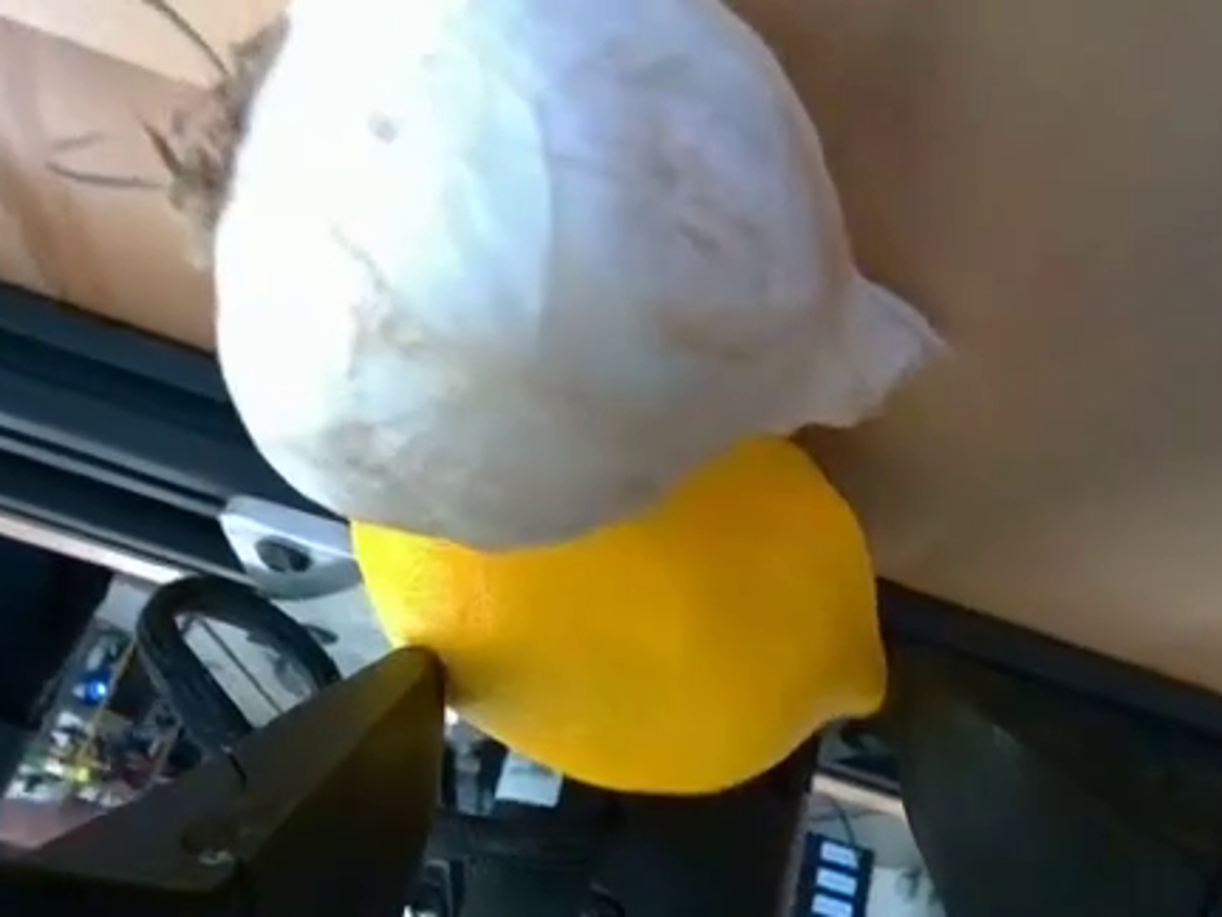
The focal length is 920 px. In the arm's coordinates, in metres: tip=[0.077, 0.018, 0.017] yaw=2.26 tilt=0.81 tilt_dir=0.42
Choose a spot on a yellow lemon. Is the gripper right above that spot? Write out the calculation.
Yellow lemon: pixel (643, 638)
Spot straight below the gripper: (740, 417)
Offset right in the picture ≈ -0.005 m
Offset up in the picture ≈ 0.019 m (measured parallel to the ground, though from here the point appears below the landing spot)
Picture right, in the arm's axes = (cos(yaw), sin(yaw)) = (cos(2.26), sin(2.26)) = (-0.636, 0.772)
Picture up, in the arm's axes = (-sin(yaw), cos(yaw)) = (-0.772, -0.636)
Move = offset right × picture right + offset up × picture up = -0.005 × (-0.636, 0.772) + 0.019 × (-0.772, -0.636) = (-0.011, -0.016) m
Goal = tip + move = (0.077, 0.018) + (-0.011, -0.016) = (0.066, 0.002) m
Distance to move = √((-0.011)² + (-0.016)²) = 0.019 m
Lined up (within 0.02 m)? 0.019 < 0.02, so yes
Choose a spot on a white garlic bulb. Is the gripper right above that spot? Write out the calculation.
White garlic bulb: pixel (530, 256)
Spot straight below the gripper: (740, 417)
Offset right in the picture ≈ -0.014 m
Offset up in the picture ≈ 0.070 m
Picture right, in the arm's axes = (cos(yaw), sin(yaw)) = (cos(2.26), sin(2.26)) = (-0.636, 0.772)
Picture up, in the arm's axes = (-sin(yaw), cos(yaw)) = (-0.772, -0.636)
Move = offset right × picture right + offset up × picture up = -0.014 × (-0.636, 0.772) + 0.070 × (-0.772, -0.636) = (-0.045, -0.055) m
Goal = tip + move = (0.077, 0.018) + (-0.045, -0.055) = (0.032, -0.037) m
Distance to move = √((-0.045)² + (-0.055)²) = 0.071 m
Lined up (within 0.02 m)? 0.071 ≥ 0.02, so no
